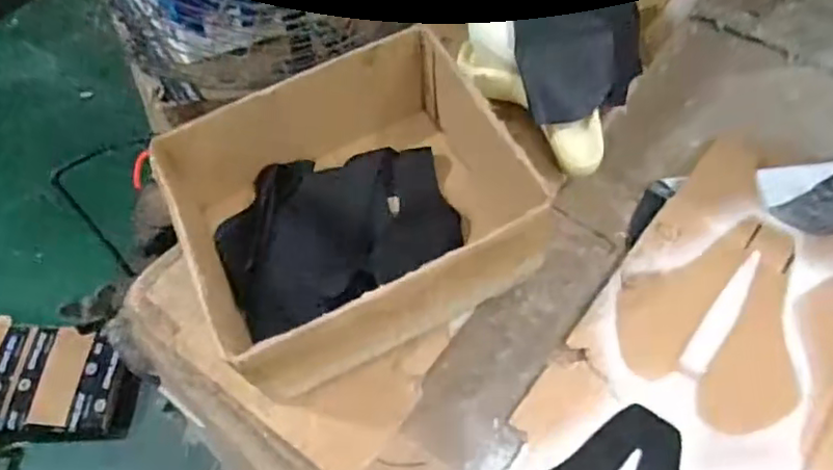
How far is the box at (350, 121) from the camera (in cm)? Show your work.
Endpoints: (203, 311), (532, 161)
Real span: about 38.0 cm
Span in the image = sqrt((532 - 203)^2 + (311 - 161)^2) = 362 px
Focal length: about 660 px
Distance = focal length * real span / span in the image = 660 * 38.0 / 362 = 69.3 cm
